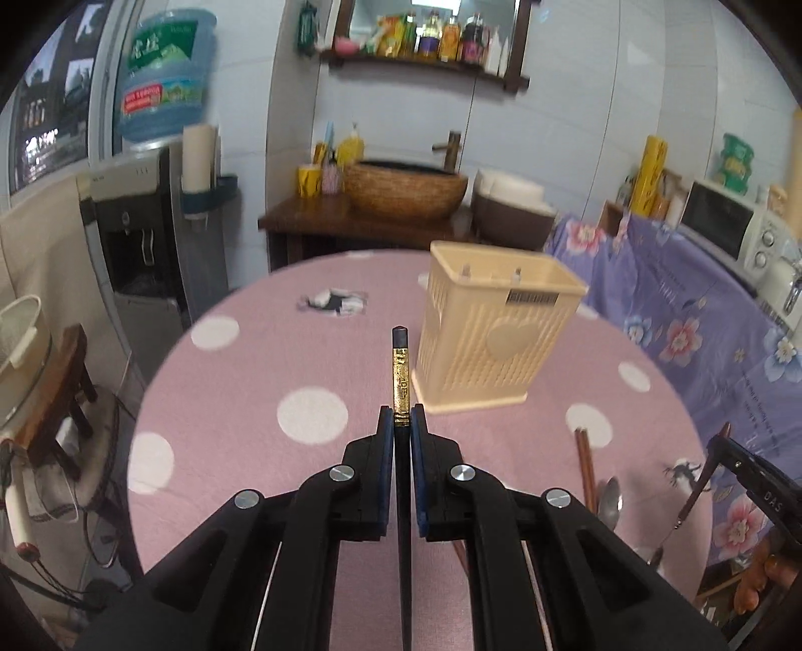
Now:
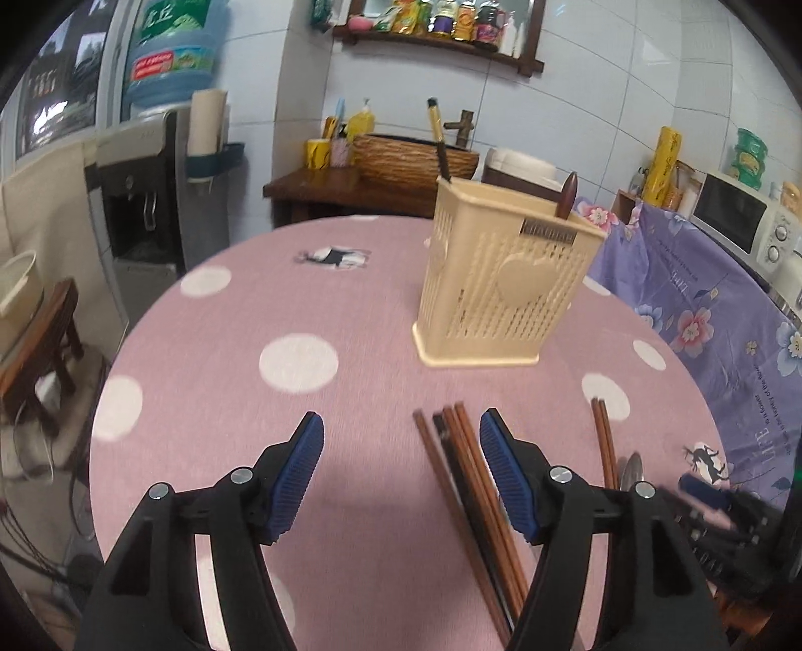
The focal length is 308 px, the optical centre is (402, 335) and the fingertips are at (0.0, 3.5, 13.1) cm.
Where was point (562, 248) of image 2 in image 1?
[544, 309]
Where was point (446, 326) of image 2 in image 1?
[443, 378]
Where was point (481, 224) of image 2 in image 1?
[471, 300]
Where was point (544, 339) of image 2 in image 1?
[531, 378]
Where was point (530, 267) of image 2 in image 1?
[515, 329]
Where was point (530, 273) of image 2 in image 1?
[515, 334]
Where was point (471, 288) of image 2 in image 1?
[463, 348]
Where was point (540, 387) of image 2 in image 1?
[528, 423]
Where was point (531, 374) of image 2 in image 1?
[520, 411]
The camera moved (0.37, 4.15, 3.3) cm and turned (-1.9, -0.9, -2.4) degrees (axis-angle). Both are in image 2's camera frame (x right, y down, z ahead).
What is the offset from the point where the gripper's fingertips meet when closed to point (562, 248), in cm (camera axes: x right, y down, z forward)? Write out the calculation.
In image 1: (544, 309)
Lens distortion: too large to triangulate
Depth by eye ~ 21.1 cm
Right of the camera ~ 12.5 cm
Down from the camera ~ -6.8 cm
From the fingertips = (right, down, depth) - fingertips = (12.5, -6.8, 21.1) - (0.0, 3.5, 13.1) = (12.5, -10.3, 8.0) cm
Between the fingers? no
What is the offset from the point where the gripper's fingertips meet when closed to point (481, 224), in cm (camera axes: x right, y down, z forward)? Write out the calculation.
In image 1: (471, 300)
Lens distortion: too large to triangulate
Depth by eye ~ 19.2 cm
Right of the camera ~ 5.3 cm
Down from the camera ~ -7.5 cm
From the fingertips = (right, down, depth) - fingertips = (5.3, -7.5, 19.2) - (0.0, 3.5, 13.1) = (5.3, -11.0, 6.1) cm
Between the fingers? no
